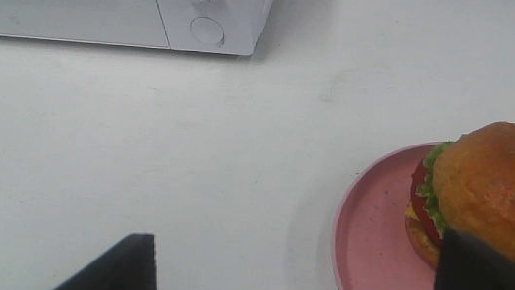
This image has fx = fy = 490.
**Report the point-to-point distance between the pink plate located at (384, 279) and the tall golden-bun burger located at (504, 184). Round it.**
5 inches

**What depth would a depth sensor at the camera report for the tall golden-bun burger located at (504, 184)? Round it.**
12 inches

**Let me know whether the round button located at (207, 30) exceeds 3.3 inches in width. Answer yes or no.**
no

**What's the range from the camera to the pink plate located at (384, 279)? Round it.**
15 inches

